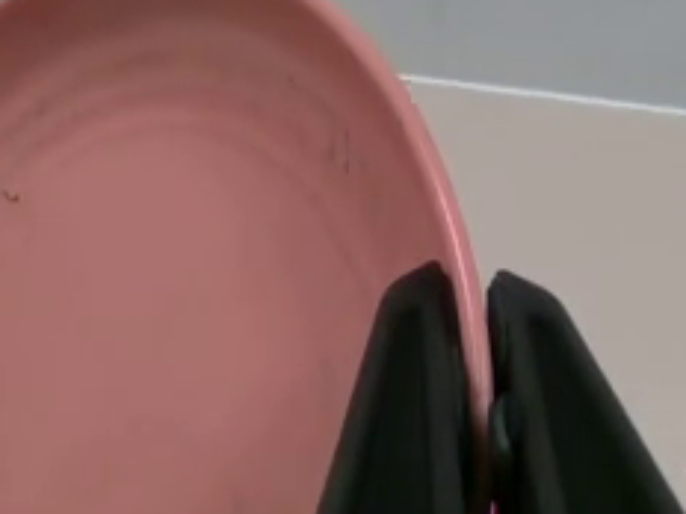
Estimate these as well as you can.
Work out how much farther the surface at (492, 84) lies from the camera than the surface at (288, 361) does.
Answer:
Roughly 51.7 centimetres.
Is the camera closer to the surface at (415, 341) than to the surface at (220, 125)? Yes or no?
Answer:
Yes.
What's nearer the camera in this picture, the surface at (181, 323) or the surface at (353, 104)?
Answer:
The surface at (353, 104).
Would you say the surface at (581, 264) lies more than 22 centimetres from where the camera is? Yes or no?
Answer:
Yes.
